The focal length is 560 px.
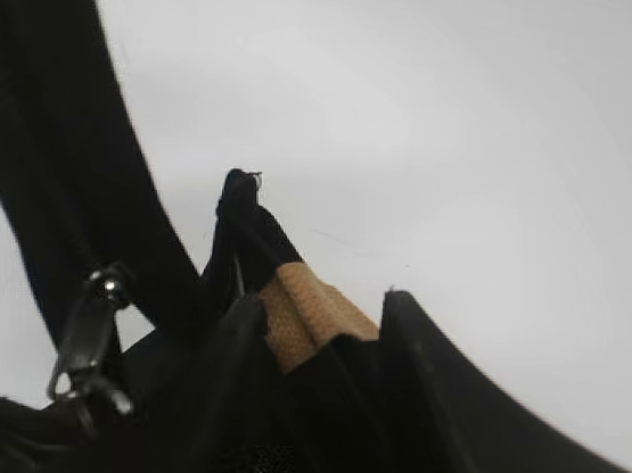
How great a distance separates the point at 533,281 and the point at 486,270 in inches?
1.32

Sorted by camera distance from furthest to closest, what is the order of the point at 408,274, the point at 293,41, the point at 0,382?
1. the point at 293,41
2. the point at 408,274
3. the point at 0,382

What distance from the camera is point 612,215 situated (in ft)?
1.386

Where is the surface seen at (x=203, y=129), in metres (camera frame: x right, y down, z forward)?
(-0.078, -0.074, 0.387)

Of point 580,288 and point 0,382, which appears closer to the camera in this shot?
point 0,382

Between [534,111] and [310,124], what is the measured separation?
19.6 centimetres

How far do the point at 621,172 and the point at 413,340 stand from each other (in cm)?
42.6

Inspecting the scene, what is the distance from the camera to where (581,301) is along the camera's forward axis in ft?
1.241

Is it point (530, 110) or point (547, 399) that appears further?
point (530, 110)

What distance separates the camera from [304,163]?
0.391m

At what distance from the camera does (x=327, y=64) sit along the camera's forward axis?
44.3 cm

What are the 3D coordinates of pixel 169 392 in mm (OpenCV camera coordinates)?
(-21, 23, 83)

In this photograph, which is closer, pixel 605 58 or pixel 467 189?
pixel 467 189

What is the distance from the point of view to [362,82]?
1.447 ft

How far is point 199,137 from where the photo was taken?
383 mm

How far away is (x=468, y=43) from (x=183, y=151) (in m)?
0.276

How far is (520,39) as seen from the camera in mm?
505

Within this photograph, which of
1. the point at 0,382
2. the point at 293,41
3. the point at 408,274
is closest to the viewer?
the point at 0,382

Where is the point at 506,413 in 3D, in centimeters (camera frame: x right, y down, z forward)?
(2.6, 2.4, 7.5)

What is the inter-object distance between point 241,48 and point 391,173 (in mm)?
153

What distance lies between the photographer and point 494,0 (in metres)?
0.525

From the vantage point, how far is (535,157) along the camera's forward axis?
437 mm

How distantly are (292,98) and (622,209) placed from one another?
0.878 feet
